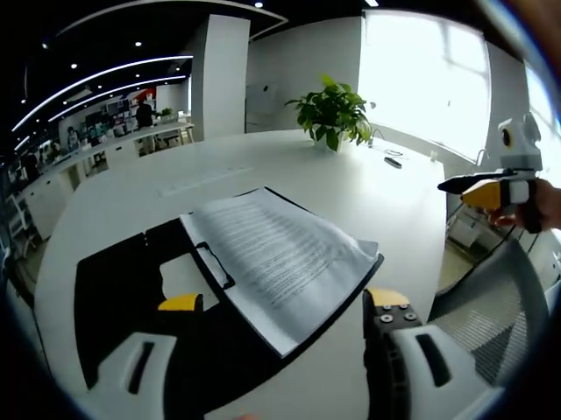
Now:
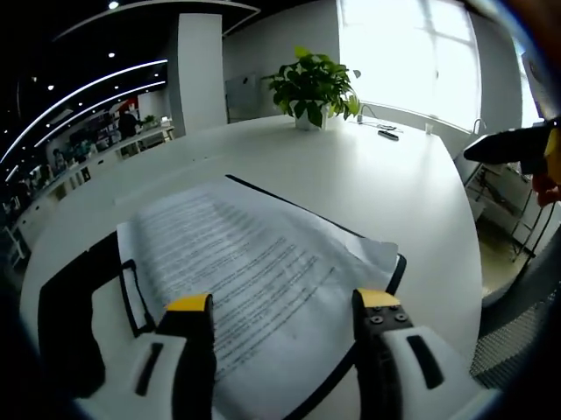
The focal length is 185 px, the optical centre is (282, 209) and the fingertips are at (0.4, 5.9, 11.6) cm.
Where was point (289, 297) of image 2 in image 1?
[318, 265]
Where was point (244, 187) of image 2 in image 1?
[280, 199]
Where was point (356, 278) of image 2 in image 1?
[354, 257]
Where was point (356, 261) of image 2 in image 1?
[354, 249]
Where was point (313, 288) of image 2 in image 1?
[330, 261]
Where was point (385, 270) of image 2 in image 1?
[371, 256]
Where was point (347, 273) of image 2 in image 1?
[349, 253]
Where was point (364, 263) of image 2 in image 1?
[359, 251]
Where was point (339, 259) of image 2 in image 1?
[345, 246]
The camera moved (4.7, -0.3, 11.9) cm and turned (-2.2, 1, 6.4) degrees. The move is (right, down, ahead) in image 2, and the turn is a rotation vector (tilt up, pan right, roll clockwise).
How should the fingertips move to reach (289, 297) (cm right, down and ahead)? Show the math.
Match in image 1: (318, 265)
Lens distortion: small
Corrected for the turn = (318, 265) rotated by (2.2, -1, -6.4) degrees = (320, 253)
Shift in y = 253 - 297 = -44 px
Pixels from centre = 253 - 209 = 44 px
Depth = (focal length * move down - pixels from centre * move ahead) / shift = (185 * (-0.3) - 44 * 11.9) / (-44) = (-55.5 - 523.6) / (-44) = -579.1 / (-44) = 13.2 cm
Right of the camera ≈ 0.6 cm
Down from the camera ≈ 6.8 cm
From the fingertips = (right, down, depth) - fingertips = (0.6, 6.8, 13.2) - (0.4, 5.9, 11.6) = (0.2, 0.9, 1.6) cm
Would closing now pinch that exact spot? no
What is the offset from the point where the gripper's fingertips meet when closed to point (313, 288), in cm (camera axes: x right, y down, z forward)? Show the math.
Match in image 1: (330, 261)
Lens distortion: small
Corrected for the turn = (330, 261) rotated by (2.2, -1, -6.4) degrees = (331, 248)
Shift in y = 248 - 288 = -40 px
Pixels from centre = 248 - 209 = 39 px
Depth = (focal length * move down - pixels from centre * move ahead) / shift = (185 * (-0.3) - 39 * 11.9) / (-40) = (-55.5 - 464.1) / (-40) = -519.6 / (-40) = 13.0 cm
Right of the camera ≈ 2.3 cm
Down from the camera ≈ 6.0 cm
From the fingertips = (right, down, depth) - fingertips = (2.3, 6.0, 13.0) - (0.4, 5.9, 11.6) = (1.9, 0.1, 1.4) cm
Would closing now pinch that exact spot? maybe
